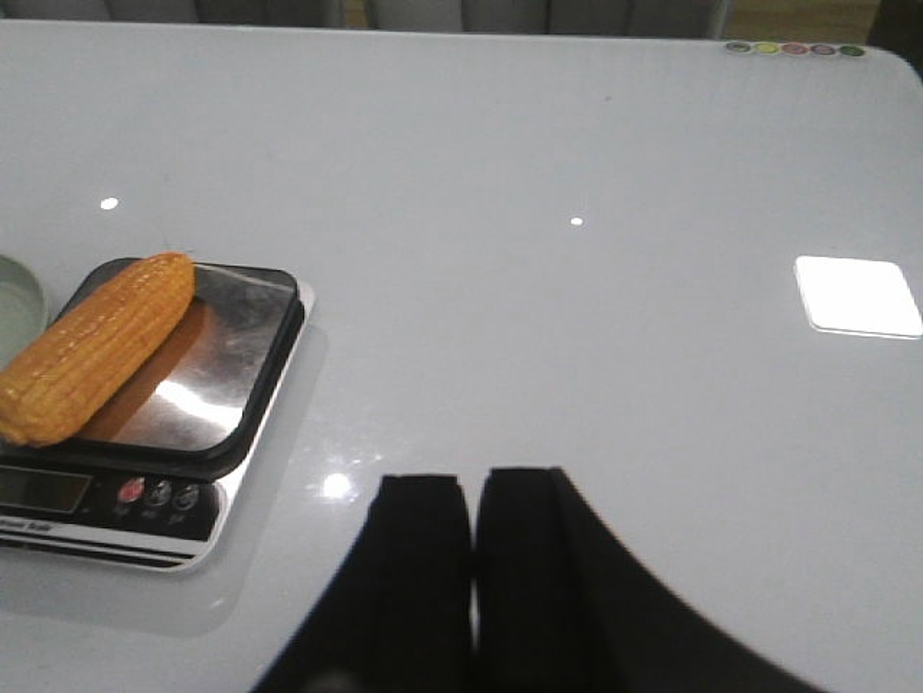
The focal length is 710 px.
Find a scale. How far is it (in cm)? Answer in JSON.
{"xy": [139, 490], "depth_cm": 35.8}
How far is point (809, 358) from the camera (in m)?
0.440
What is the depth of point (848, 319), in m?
0.462
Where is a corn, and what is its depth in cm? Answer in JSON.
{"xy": [75, 367], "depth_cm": 35.2}
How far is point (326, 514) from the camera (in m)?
0.372
